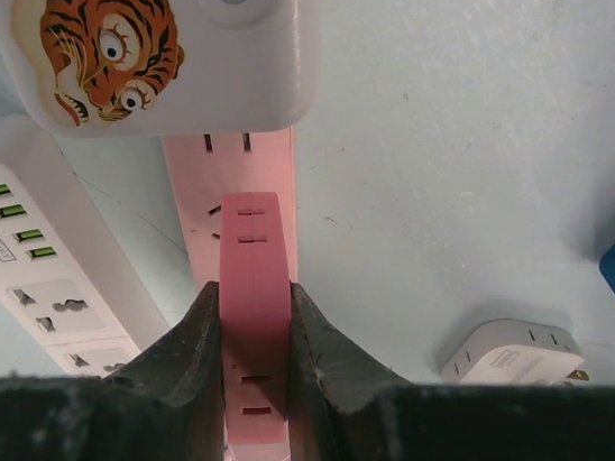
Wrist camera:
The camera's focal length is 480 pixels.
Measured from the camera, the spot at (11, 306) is 0.20 m away.
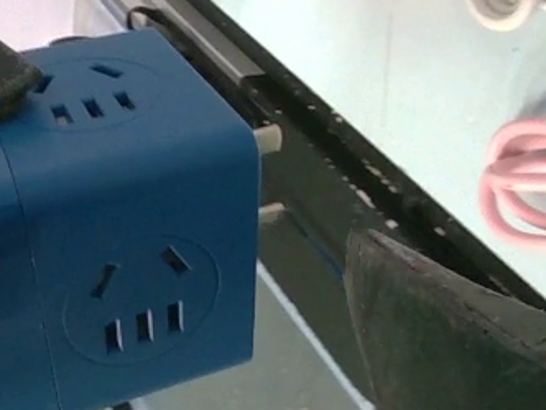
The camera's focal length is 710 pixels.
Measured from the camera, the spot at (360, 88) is 0.43 m away.
